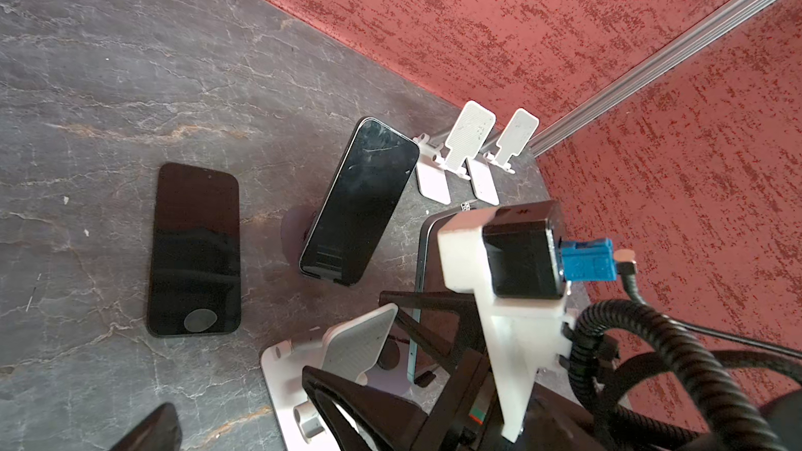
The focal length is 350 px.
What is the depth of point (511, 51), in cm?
68.6
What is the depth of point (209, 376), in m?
0.277
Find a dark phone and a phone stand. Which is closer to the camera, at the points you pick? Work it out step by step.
Dark phone: pixel (193, 299), depth ~ 28.8 cm
Phone stand: pixel (344, 353), depth ~ 23.7 cm
Compare the depths: 23.7 < 28.8
Closer to the camera: phone stand
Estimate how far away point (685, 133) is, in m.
0.695
